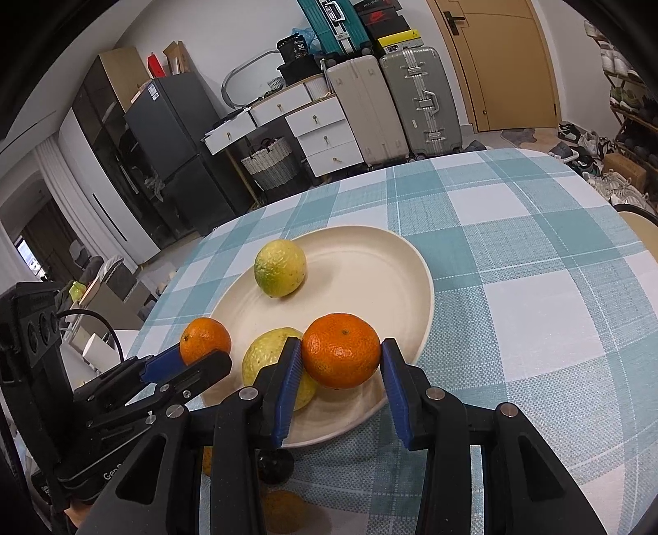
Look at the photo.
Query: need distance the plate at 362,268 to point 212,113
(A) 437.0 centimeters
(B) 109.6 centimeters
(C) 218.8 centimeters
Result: (C) 218.8 centimeters
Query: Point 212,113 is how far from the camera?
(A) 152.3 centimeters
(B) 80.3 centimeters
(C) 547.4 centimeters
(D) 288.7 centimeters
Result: (A) 152.3 centimeters
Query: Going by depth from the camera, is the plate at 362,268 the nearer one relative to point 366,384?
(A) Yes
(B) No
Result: (B) No
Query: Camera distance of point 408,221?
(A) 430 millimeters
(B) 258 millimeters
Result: (B) 258 millimeters
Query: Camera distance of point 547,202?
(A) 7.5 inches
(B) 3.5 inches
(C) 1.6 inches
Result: (A) 7.5 inches
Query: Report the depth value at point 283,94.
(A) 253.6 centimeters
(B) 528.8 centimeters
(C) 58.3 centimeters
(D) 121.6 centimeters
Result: (D) 121.6 centimeters
